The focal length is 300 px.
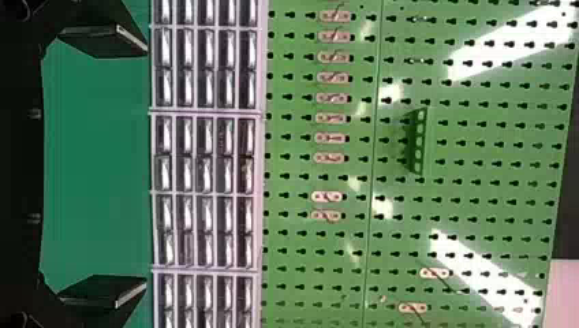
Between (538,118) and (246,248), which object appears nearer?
(246,248)

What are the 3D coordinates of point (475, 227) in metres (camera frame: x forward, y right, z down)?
(0.769, 0.487, 0.160)

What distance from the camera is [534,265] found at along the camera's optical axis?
77.6cm

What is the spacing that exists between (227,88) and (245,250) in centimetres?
33.8

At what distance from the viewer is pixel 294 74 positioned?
734 millimetres

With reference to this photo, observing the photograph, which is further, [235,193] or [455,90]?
[455,90]

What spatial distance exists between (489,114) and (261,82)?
0.582m

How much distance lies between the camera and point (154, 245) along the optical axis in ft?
2.035

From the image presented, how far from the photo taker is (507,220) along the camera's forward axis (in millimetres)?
769

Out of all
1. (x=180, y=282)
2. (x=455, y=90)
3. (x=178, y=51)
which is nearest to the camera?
(x=178, y=51)

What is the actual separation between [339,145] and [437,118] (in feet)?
0.846

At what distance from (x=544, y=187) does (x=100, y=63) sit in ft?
3.334

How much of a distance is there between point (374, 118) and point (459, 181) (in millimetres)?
281

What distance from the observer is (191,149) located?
23.57 inches

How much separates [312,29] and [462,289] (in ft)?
2.578

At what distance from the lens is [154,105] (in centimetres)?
59.2

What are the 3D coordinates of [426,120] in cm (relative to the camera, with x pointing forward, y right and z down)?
(68.0, 31.4, -10.6)

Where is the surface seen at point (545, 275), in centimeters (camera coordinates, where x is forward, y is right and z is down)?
(77.7, 67.9, 29.0)

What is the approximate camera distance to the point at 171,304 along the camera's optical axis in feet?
2.061

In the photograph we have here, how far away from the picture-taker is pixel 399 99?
0.739m

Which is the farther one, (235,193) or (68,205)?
(235,193)

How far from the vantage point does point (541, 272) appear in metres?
0.778

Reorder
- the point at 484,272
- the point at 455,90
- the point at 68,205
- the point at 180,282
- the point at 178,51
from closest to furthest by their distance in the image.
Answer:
1. the point at 68,205
2. the point at 178,51
3. the point at 180,282
4. the point at 455,90
5. the point at 484,272
